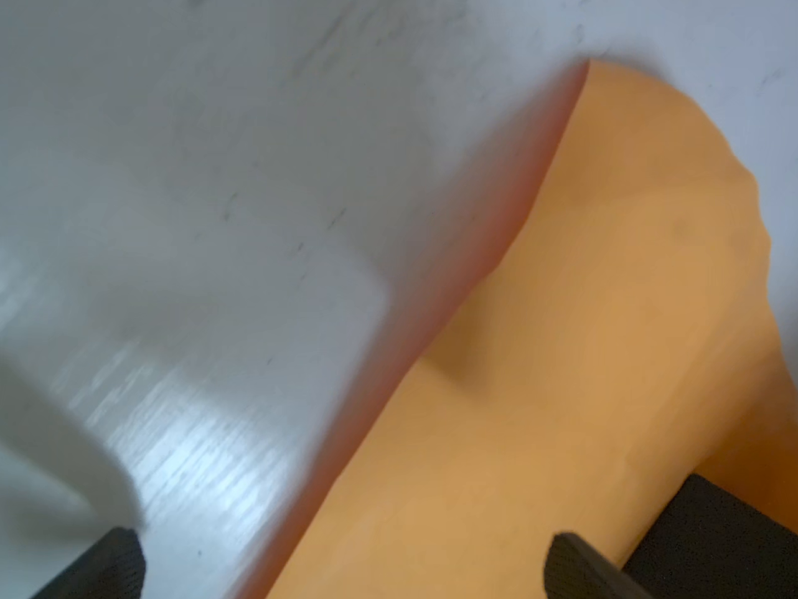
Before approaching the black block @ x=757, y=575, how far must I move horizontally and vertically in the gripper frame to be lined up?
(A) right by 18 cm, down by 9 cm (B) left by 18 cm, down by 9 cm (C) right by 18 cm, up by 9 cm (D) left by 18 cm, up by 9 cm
(A) right by 18 cm, down by 9 cm
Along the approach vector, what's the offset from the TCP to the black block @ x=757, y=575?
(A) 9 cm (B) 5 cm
(B) 5 cm
